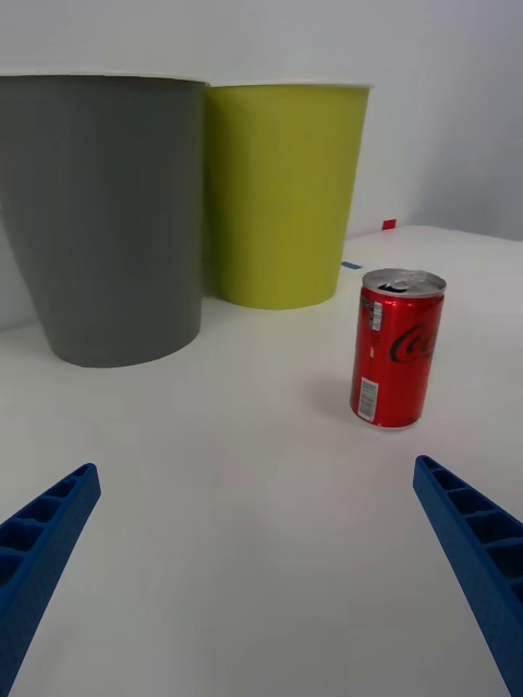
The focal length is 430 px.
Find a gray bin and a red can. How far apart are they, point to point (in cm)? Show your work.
Gray bin: at (102, 209), depth ~ 32.0 cm
Red can: at (398, 322), depth ~ 26.2 cm
Gap in the image plane ~ 22.1 cm
Depth gap = 32.0 - 26.2 = 5.8 cm
Distance = sqrt(gap in the image plane**2 + depth gap**2) = sqrt(22.1**2 + 5.8**2) = 22.8 cm
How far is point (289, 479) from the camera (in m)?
0.261
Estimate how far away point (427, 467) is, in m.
0.132
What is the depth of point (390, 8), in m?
0.649
